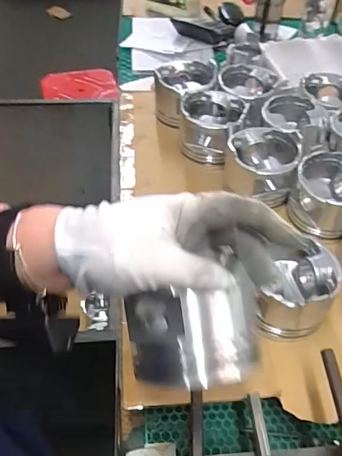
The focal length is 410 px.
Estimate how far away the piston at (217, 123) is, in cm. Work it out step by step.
Edge pixels: (214, 89), (214, 166)
Real span ≈ 11.8 cm
Span in pixels = 166 − 89 = 77 px
Depth = focal length × real span / span in pixels = 410 × 11.8 / 77 = 62.8 cm
